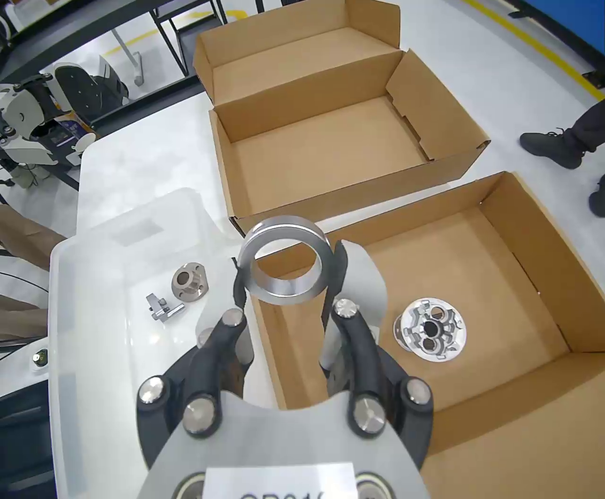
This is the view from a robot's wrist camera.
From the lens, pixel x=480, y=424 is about 17.4 cm away.
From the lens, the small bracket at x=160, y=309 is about 29.4 cm away.
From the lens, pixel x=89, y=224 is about 38.2 cm away.
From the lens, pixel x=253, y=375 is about 26.3 cm away.
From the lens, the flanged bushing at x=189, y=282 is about 30.1 cm away.
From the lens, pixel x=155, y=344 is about 29.4 cm away.
